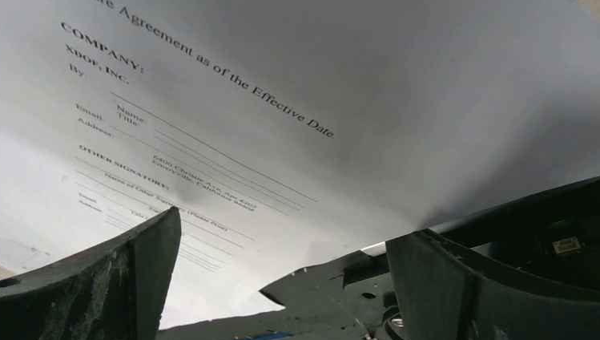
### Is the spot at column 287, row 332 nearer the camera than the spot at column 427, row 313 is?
No.

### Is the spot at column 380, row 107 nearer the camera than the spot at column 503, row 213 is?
Yes.

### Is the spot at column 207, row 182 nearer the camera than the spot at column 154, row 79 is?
No.

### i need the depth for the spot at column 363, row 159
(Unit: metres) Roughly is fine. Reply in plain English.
Close to 0.12 metres.

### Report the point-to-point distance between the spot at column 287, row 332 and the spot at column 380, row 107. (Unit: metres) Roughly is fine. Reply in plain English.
I get 0.22 metres.

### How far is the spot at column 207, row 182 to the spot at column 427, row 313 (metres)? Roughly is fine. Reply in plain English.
Roughly 0.10 metres in a straight line.

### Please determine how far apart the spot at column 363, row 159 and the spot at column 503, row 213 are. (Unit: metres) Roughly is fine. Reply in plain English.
0.06 metres

